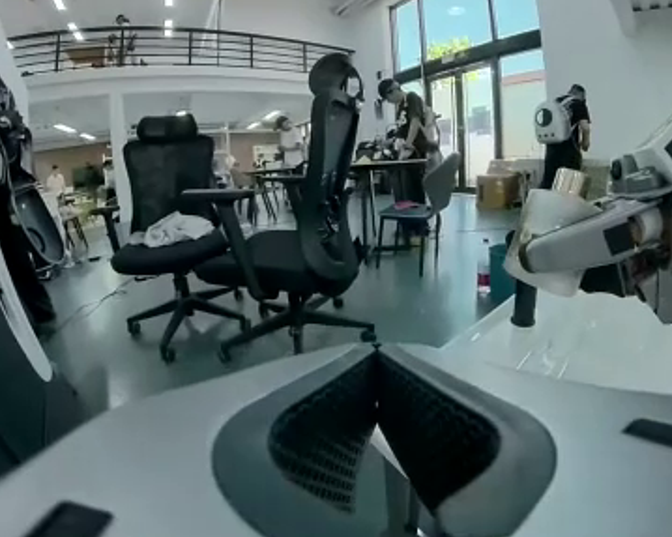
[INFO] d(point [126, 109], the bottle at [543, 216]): 6.58 meters
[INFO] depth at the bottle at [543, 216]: 0.18 meters
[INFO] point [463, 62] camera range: 3.67 meters
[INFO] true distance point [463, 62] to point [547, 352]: 5.22 meters
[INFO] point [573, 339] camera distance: 0.41 meters
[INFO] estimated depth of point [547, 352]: 0.40 meters
